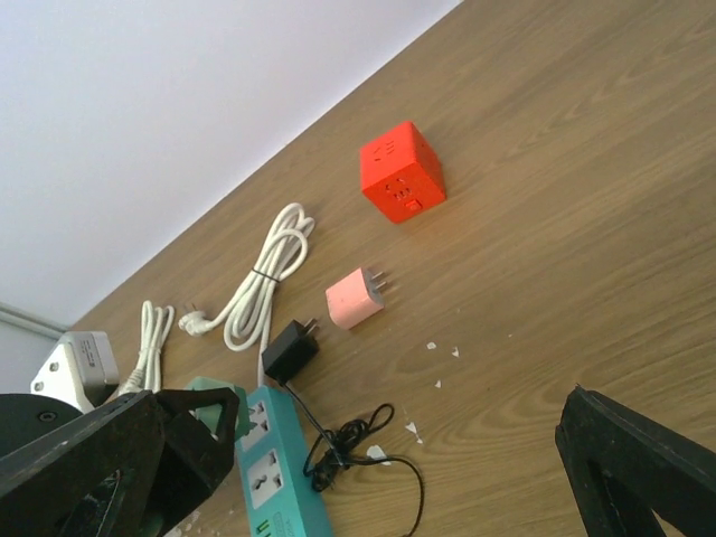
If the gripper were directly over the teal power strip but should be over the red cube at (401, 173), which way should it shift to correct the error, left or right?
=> right
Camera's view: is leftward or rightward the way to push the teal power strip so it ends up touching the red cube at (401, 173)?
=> rightward
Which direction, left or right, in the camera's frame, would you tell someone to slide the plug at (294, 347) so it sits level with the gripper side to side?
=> right
